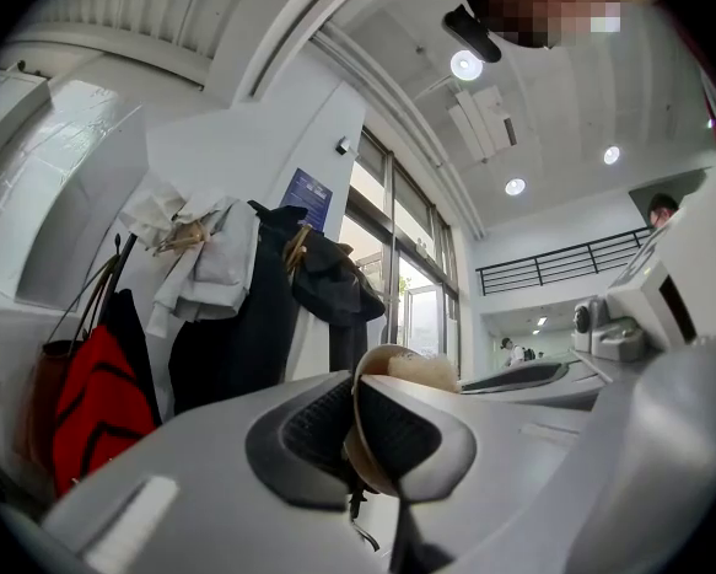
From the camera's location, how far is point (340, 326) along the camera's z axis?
60.4cm

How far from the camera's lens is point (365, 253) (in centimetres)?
227.1

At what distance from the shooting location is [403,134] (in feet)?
9.090

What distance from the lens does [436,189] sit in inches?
149.33

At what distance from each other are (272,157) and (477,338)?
469.7cm

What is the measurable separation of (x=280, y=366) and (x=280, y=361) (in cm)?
1.2

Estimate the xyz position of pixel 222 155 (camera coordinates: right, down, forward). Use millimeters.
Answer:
(-720, -707, 722)

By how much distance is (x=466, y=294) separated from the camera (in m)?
3.921

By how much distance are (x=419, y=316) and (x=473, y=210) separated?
11.100ft

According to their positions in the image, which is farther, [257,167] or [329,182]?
[329,182]

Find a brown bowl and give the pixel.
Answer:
(383, 361)

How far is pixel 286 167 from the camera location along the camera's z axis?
100.3 centimetres

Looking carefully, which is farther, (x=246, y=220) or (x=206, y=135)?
(x=206, y=135)

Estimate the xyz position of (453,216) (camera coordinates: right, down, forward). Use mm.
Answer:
(2586, -1872, 4506)

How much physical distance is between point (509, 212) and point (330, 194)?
232.49 inches

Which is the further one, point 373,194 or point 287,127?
point 373,194

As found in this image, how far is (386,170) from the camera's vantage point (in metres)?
2.888

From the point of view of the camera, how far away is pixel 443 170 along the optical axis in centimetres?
344.9
